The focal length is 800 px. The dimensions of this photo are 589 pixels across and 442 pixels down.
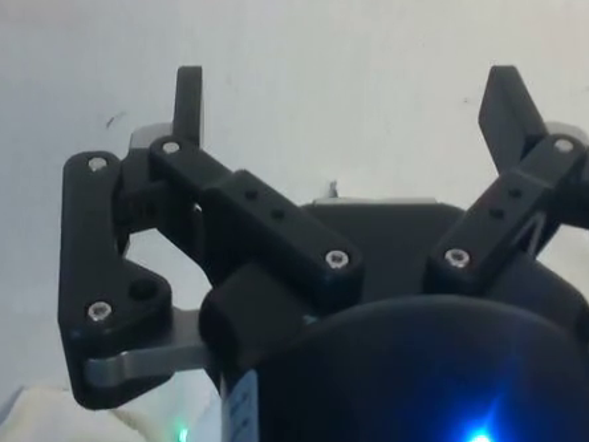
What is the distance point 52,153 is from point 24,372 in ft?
0.766

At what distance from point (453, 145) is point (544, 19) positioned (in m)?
0.099

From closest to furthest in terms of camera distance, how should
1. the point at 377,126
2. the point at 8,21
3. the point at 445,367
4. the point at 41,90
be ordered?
1. the point at 445,367
2. the point at 8,21
3. the point at 41,90
4. the point at 377,126

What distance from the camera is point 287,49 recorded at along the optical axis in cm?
48.3

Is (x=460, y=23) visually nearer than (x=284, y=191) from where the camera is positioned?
Yes

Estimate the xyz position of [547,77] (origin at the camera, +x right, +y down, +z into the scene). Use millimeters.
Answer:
(158, -90, 518)

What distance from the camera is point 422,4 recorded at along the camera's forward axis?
1.552ft

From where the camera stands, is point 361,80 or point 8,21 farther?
point 361,80

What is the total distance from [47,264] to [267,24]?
0.815 ft

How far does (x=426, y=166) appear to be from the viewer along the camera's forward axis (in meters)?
0.556

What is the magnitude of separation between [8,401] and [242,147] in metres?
0.332

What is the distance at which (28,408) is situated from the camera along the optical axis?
0.682 meters

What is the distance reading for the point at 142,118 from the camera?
50.6cm

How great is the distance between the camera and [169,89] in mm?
493

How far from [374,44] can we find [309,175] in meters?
0.106

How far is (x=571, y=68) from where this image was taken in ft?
1.690

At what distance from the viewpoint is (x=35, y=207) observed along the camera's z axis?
54.6cm

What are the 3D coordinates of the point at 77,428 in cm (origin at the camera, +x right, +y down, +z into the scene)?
(-19.0, 18.1, 70.4)

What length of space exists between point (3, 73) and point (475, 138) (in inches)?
11.97

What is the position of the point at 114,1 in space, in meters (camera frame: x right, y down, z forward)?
(-0.102, -0.124, 0.450)

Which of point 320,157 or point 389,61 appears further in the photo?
point 320,157

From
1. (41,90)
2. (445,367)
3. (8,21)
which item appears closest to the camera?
(445,367)

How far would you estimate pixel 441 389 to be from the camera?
0.364 feet
